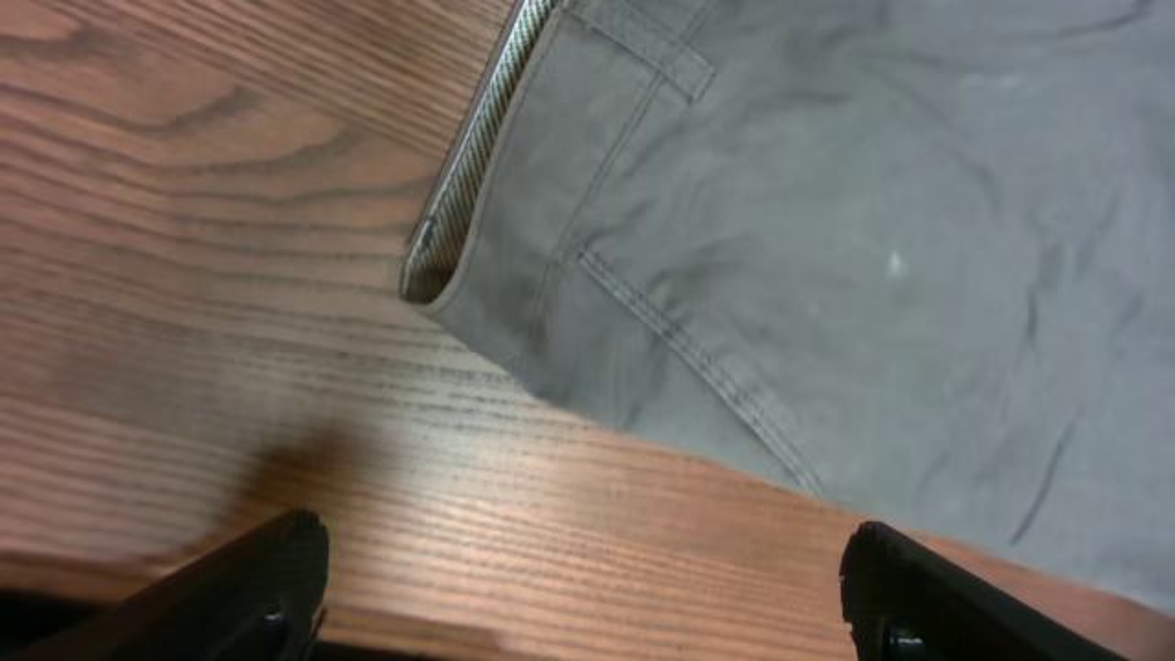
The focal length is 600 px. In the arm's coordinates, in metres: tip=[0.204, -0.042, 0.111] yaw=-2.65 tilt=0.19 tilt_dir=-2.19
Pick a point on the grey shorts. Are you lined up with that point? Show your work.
Grey shorts: at (794, 239)
Where the gripper would land: (529, 301)
Offset right in the picture ≈ 0.096 m
Offset up in the picture ≈ 0.020 m
Picture right, in the arm's axes = (cos(yaw), sin(yaw)) = (cos(-2.65), sin(-2.65)) = (-0.882, -0.472)
Picture up, in the arm's axes = (-sin(yaw), cos(yaw)) = (0.472, -0.882)
Move = offset right × picture right + offset up × picture up = 0.096 × (-0.882, -0.472) + 0.020 × (0.472, -0.882) = (-0.075, -0.063) m
Target = tip + move = (0.204, -0.042) + (-0.075, -0.063) = (0.129, -0.105) m
Distance to move = √((-0.075)² + (-0.063)²) = 0.098 m
Lined up (within 0.02 m)? 0.098 ≥ 0.02, so no
